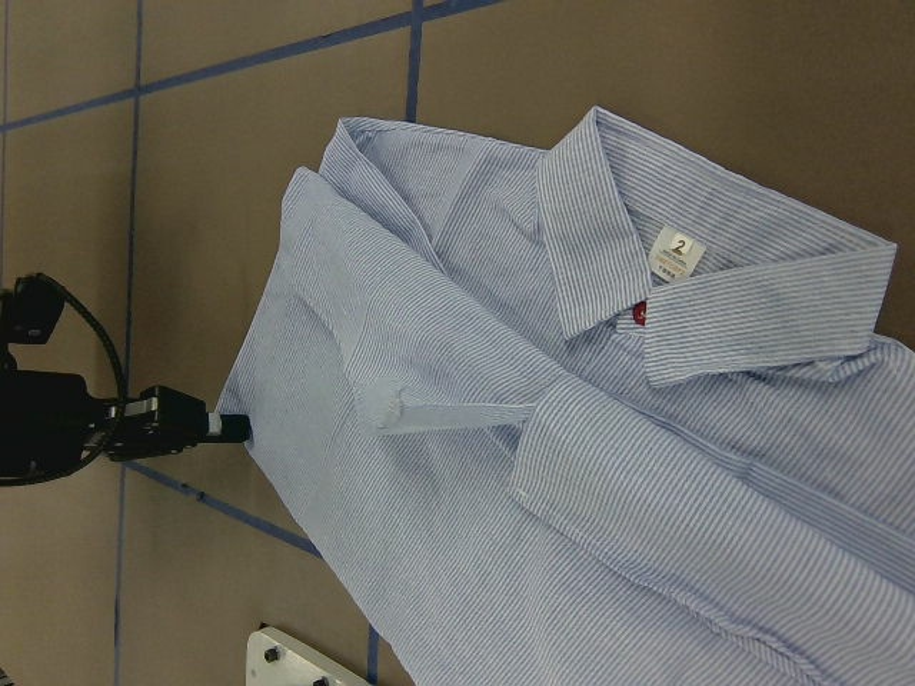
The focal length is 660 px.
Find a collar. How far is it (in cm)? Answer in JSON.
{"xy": [795, 286], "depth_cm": 29.6}
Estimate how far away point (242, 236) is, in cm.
57.3
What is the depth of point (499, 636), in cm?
39.4
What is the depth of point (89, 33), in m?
0.752
